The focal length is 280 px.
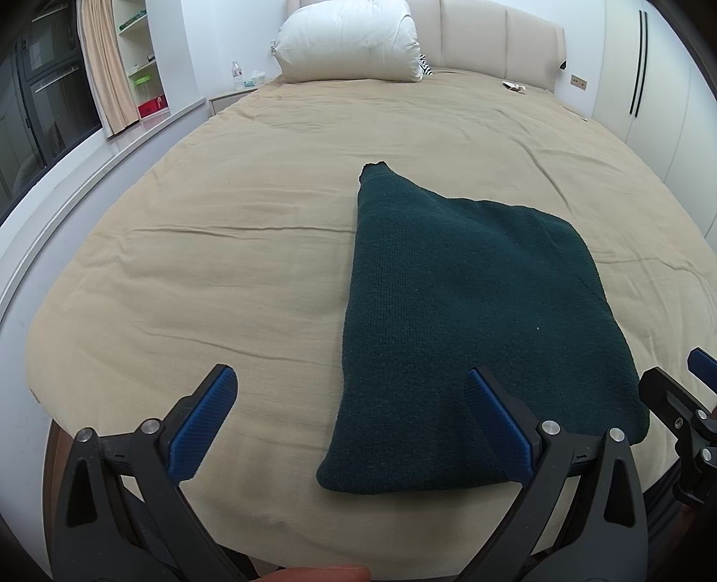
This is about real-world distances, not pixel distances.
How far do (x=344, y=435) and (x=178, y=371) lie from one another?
13.7cm

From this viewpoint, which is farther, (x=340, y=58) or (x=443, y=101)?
(x=340, y=58)

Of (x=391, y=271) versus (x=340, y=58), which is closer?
(x=391, y=271)

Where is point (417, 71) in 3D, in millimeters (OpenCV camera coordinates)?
(276, -911, 865)

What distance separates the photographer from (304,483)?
4.94 inches

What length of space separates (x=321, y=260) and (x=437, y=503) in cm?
20.2

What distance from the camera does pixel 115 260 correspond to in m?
0.26

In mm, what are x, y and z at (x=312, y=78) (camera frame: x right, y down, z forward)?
(-165, -883, 898)

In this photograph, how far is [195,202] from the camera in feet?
1.03

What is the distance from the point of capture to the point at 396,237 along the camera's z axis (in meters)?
0.18

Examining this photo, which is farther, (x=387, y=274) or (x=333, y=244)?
(x=333, y=244)

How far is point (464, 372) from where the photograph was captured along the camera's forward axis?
126 mm

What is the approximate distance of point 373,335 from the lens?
140 mm

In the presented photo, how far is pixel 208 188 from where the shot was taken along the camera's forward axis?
1.100 ft

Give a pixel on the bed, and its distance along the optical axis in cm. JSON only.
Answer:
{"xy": [224, 251], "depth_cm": 24.8}

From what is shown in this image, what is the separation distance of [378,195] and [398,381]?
0.524 feet

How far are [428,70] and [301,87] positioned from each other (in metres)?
0.75

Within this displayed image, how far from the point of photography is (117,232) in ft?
0.97
